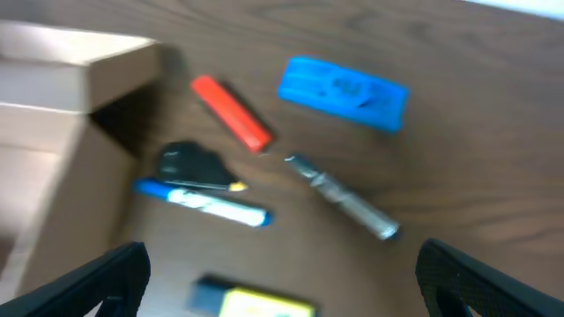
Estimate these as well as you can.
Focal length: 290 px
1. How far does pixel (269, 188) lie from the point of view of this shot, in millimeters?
306 millimeters.
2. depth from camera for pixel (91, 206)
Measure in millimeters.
236 millimeters.
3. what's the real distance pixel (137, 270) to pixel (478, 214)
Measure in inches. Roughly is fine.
13 inches.
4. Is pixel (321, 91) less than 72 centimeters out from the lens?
Yes.
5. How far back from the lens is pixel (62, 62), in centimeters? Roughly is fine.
34 centimeters.
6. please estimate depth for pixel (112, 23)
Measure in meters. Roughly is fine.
0.38 meters.
